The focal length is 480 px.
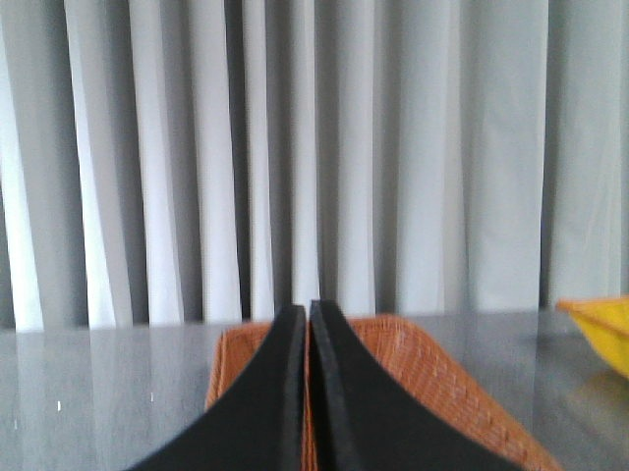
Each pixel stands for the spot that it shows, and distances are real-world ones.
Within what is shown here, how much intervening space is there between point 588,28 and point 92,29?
725 mm

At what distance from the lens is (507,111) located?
768mm

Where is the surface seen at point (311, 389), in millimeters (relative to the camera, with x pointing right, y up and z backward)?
(-1, -38, -104)

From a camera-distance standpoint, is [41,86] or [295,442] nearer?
[295,442]

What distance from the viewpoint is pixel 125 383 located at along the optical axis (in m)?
0.569

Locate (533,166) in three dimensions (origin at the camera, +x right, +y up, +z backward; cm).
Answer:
(35.1, 7.6, -78.1)

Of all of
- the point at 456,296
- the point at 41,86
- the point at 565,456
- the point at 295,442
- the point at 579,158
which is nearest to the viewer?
the point at 295,442

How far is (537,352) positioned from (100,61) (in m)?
0.740

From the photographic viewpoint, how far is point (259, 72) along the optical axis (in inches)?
28.16

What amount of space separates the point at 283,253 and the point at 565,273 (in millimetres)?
471

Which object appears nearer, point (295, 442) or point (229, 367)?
point (295, 442)

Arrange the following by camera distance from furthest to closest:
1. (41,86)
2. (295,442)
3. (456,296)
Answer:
1. (456,296)
2. (41,86)
3. (295,442)

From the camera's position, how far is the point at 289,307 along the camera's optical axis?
113mm

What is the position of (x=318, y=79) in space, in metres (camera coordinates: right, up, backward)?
(0.006, 0.206, -0.741)

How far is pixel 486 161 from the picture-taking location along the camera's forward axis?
2.585 feet

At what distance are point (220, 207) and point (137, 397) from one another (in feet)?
1.004

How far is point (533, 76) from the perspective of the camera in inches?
29.52

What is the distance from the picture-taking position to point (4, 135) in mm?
692

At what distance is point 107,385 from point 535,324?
0.629m

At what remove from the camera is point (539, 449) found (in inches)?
13.30

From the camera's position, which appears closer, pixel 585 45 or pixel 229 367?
pixel 229 367

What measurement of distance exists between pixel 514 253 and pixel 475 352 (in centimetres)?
22.6

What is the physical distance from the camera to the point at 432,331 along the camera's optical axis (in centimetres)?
74.9
